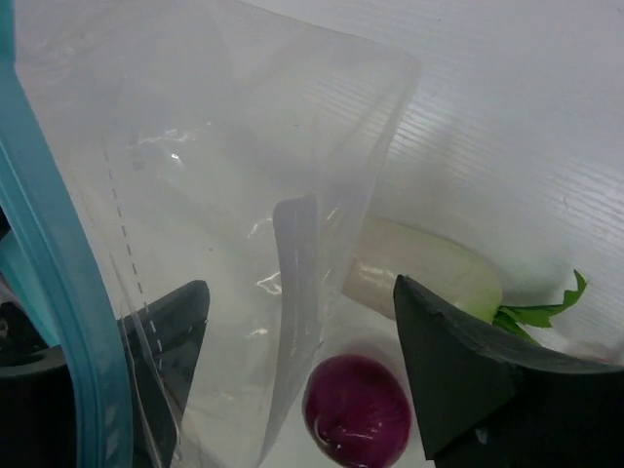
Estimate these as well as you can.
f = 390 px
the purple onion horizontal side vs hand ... right
